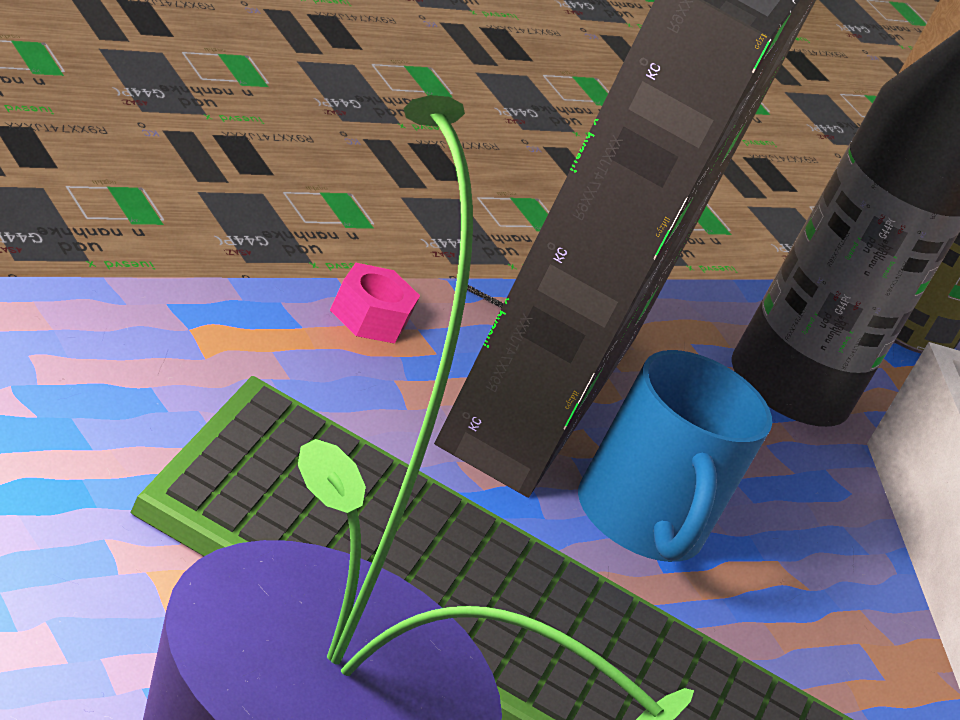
- the mug located at (673, 461) depth from viewpoint: 131 cm.
- the keyboard located at (458, 568) z distance from camera: 124 cm.
- the nut located at (374, 303) z distance from camera: 139 cm.
- nearer to lens (point (404, 691) / point (715, 657)): Point (404, 691).
- lens-to-point (368, 322) distance: 139 cm.
- Euclidean the mug located at (673, 461)–the keyboard located at (458, 568): 13 cm.
- camera range to point (901, 64): 443 cm.
